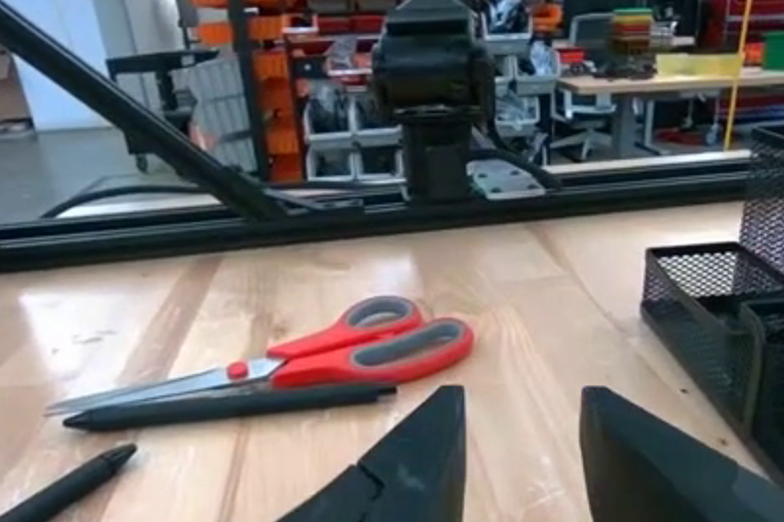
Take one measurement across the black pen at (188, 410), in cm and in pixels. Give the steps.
Real size ≈ 14.5 cm
Opposite edges: (63, 423), (395, 389)
Size in the image = √((395 - 63)² + (423 - 389)²) = 334 px
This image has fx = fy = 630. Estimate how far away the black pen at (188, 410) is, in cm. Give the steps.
Distance = focal length · real size / size in the image = 630 · 14.5 / 334 = 27.4 cm
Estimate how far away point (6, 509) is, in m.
0.233
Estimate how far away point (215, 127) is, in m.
2.488
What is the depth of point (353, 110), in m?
2.032
